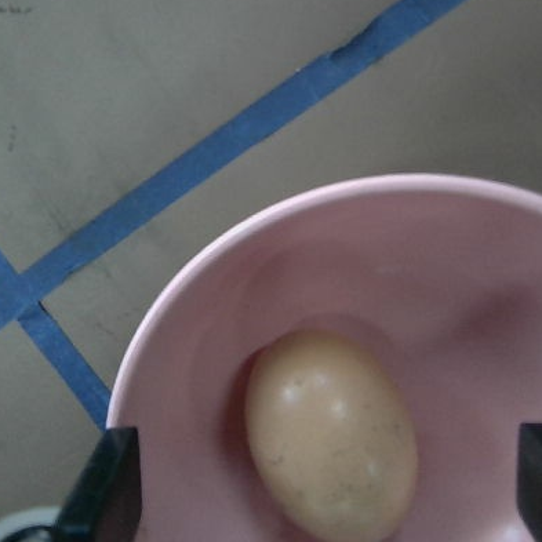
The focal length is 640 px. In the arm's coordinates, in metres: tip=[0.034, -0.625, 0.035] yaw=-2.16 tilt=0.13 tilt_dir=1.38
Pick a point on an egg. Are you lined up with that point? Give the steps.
Egg: at (331, 432)
Where the gripper would land: (324, 442)
Error right in the picture ≈ 0.001 m
Error up in the picture ≈ 0.003 m
Picture right, in the arm's axes = (cos(yaw), sin(yaw)) = (cos(-2.16), sin(-2.16)) = (-0.556, -0.831)
Picture up, in the arm's axes = (-sin(yaw), cos(yaw)) = (0.831, -0.556)
Move = error right * picture right + error up * picture up = 0.001 * (-0.556, -0.831) + 0.003 * (0.831, -0.556) = (0.002, -0.002) m
Goal = tip + move = (0.034, -0.625) + (0.002, -0.002) = (0.036, -0.627) m
Distance to move = sqrt(0.002^2 + (-0.002)^2) = 0.003 m
Lined up (within 0.02 m)? 0.003 < 0.02, so yes
